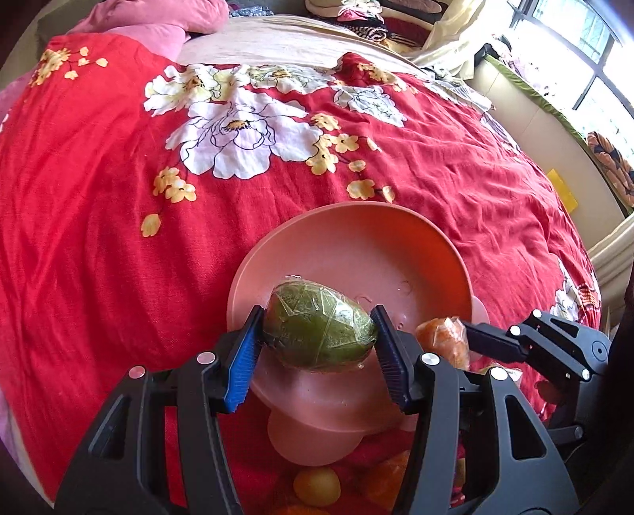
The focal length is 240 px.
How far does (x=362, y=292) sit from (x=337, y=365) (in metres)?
0.07

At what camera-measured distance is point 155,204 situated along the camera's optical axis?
145 millimetres

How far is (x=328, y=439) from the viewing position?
9.4cm

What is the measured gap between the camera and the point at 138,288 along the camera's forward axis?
4.59 inches

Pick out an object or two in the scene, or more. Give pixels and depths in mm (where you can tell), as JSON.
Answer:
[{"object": "red flowered bedspread", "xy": [99, 238]}, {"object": "pink bowl", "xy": [357, 246], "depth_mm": 158}]

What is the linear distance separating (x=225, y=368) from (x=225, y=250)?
87mm

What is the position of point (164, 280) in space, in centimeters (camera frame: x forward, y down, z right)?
(12.3, 1.6, -9.0)

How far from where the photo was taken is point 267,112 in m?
0.22

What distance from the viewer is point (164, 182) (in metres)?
0.15

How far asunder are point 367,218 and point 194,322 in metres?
0.12

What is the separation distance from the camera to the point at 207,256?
0.451 ft

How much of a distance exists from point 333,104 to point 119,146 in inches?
9.84

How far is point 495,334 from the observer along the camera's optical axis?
10.7cm

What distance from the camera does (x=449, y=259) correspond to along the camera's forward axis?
0.16m

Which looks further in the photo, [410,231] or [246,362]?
[410,231]

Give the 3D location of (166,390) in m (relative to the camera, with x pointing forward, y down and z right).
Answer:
(0.061, 0.046, -0.050)

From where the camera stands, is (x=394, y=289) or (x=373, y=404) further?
(x=394, y=289)
